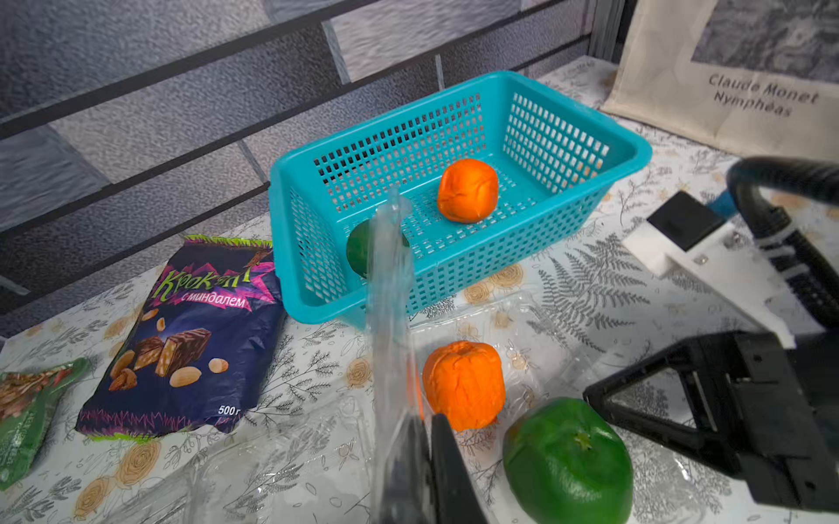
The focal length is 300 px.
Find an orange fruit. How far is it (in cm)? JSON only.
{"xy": [467, 197], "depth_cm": 33.8}
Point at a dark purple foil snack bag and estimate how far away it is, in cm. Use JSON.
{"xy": [185, 374], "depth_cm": 27.0}
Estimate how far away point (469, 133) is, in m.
0.436
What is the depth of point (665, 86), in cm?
42.7
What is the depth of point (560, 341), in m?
0.280
